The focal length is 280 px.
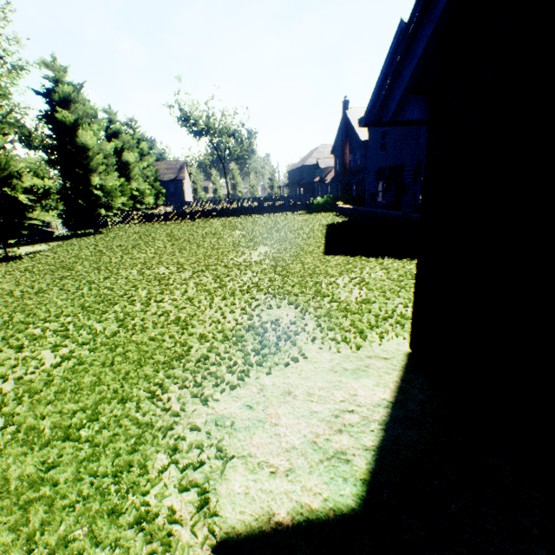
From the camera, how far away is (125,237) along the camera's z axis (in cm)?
1875

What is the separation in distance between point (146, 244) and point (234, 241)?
5288mm

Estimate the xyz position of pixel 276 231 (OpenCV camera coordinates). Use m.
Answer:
(-0.08, -2.65, 16.17)

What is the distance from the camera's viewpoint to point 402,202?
61.0ft

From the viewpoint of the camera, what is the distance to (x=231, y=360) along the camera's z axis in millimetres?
4223

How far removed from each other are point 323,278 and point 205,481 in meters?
5.82

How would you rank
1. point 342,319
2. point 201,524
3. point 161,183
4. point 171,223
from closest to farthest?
point 201,524, point 342,319, point 171,223, point 161,183

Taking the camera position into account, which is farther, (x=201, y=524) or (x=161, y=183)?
(x=161, y=183)

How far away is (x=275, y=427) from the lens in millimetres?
2992

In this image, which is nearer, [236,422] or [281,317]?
[236,422]

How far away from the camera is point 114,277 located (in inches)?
360

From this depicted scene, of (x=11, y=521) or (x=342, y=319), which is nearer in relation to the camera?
(x=11, y=521)

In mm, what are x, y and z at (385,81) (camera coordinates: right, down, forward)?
(1242, -2260, 3193)

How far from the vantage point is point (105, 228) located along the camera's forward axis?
26.8 metres

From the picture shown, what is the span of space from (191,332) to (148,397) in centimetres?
162

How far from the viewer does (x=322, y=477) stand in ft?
8.01

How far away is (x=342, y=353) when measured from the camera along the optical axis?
4230 millimetres

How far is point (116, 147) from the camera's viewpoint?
30.5 m

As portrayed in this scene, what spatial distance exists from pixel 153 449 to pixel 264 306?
3588 mm

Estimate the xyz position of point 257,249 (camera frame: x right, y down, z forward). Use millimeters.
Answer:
(-876, -1212, 11930)

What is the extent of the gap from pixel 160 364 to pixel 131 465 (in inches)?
66.3

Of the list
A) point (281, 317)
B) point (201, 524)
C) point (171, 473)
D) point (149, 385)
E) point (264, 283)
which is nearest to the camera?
point (201, 524)

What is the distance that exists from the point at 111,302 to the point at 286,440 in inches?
233
